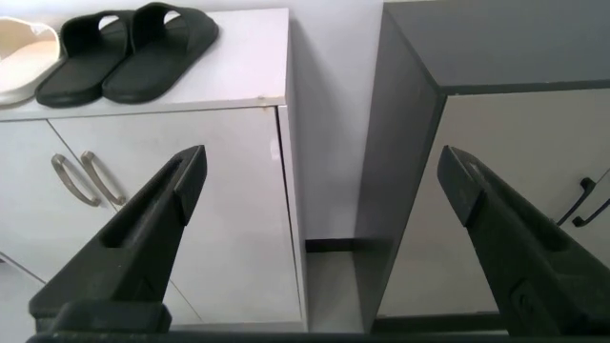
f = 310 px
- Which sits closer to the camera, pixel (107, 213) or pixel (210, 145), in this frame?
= pixel (210, 145)
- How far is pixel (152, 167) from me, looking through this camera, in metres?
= 0.450
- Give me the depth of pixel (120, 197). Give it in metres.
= 0.490
